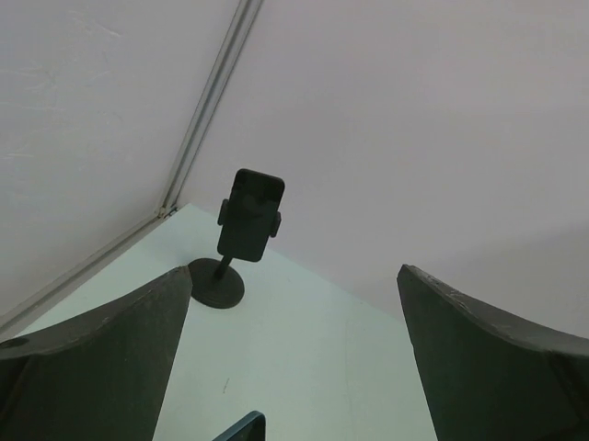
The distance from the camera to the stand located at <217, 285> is 0.62 m.
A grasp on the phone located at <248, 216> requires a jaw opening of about 0.09 m.
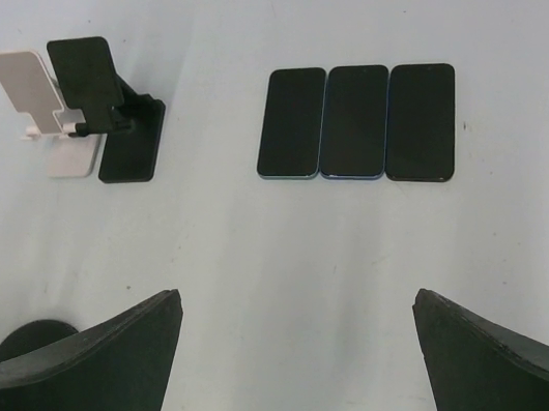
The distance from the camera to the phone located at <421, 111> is 0.44 m.
